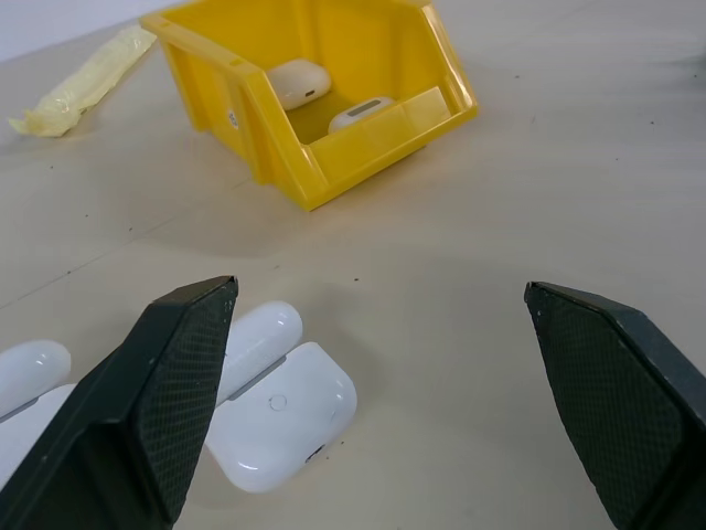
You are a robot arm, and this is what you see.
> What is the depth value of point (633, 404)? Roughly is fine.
7 cm.
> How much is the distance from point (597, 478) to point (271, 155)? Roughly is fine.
19 cm.
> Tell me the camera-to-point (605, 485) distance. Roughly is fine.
7 cm.
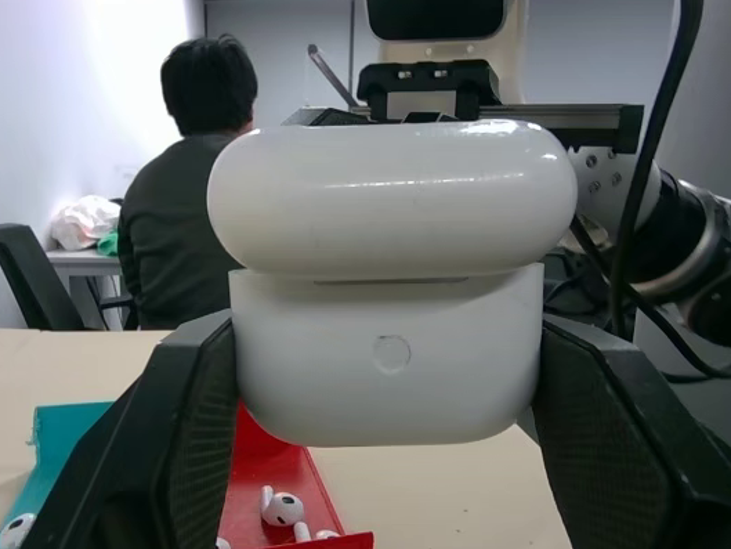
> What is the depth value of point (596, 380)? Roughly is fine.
7 cm.
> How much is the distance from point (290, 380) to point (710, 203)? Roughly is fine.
25 cm.
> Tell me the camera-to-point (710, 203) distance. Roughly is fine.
26 cm.
